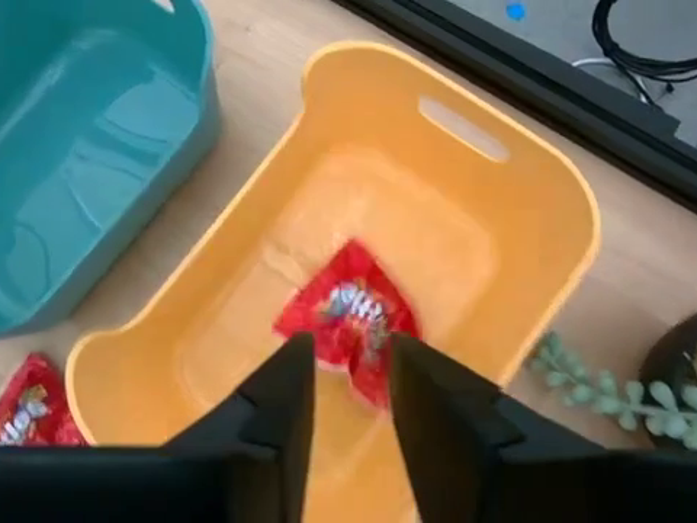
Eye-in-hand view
- Which of these is closer to the viewer: the surface at column 456, row 225 or the surface at column 664, row 74?
- the surface at column 456, row 225
- whether the surface at column 516, row 430 is farther from the viewer than the surface at column 262, row 193
True or false?
- false
- Distance of the surface at column 301, row 375 from the lens?
- approximately 79 mm
